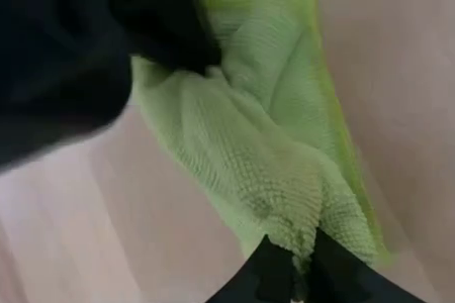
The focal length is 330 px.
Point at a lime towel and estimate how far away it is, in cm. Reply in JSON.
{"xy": [294, 231], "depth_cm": 9.2}
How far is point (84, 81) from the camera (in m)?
0.063
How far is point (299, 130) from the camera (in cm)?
14.5
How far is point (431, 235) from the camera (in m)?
0.134
